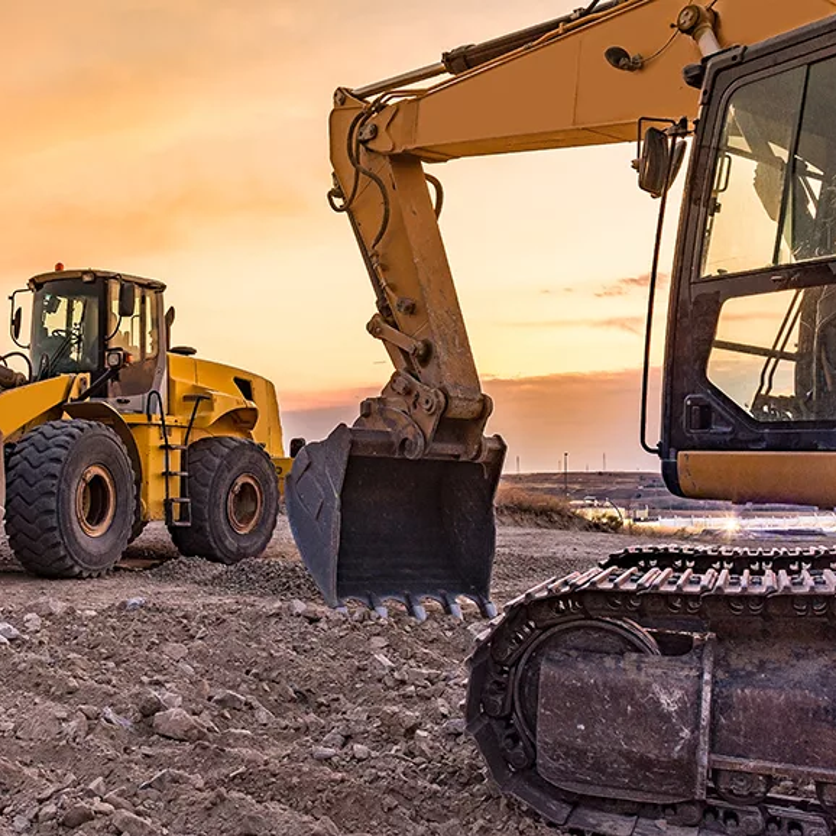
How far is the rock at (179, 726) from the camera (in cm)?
432.4
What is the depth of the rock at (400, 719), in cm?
451.6
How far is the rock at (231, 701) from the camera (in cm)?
476.2
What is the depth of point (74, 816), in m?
3.436
